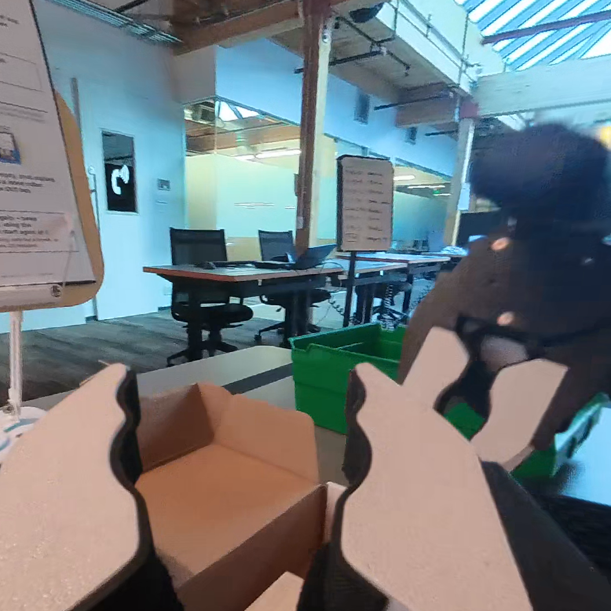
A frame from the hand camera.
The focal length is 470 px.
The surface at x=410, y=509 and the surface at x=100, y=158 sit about 227.0 inches from each other.
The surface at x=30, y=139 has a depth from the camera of 19.2 inches.
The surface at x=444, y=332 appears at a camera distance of 10.6 inches.
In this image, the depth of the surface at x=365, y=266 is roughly 167.1 inches.
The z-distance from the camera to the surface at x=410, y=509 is 3.0 inches.
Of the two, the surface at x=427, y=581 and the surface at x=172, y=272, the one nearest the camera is the surface at x=427, y=581.
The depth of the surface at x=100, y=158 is 203.3 inches.
